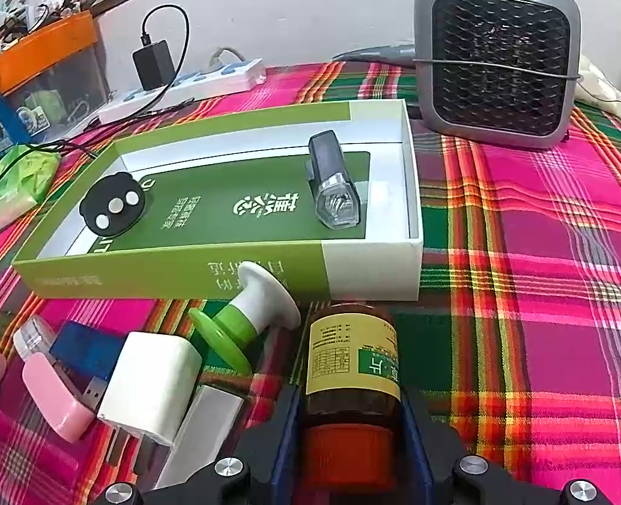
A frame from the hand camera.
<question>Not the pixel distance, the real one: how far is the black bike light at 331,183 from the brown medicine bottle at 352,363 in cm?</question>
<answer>10.2 centimeters</answer>
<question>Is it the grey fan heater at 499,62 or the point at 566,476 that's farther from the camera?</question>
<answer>the grey fan heater at 499,62</answer>
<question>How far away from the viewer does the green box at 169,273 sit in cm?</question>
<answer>16.2 centimeters</answer>
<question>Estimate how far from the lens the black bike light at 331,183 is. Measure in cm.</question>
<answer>17.9 centimeters</answer>
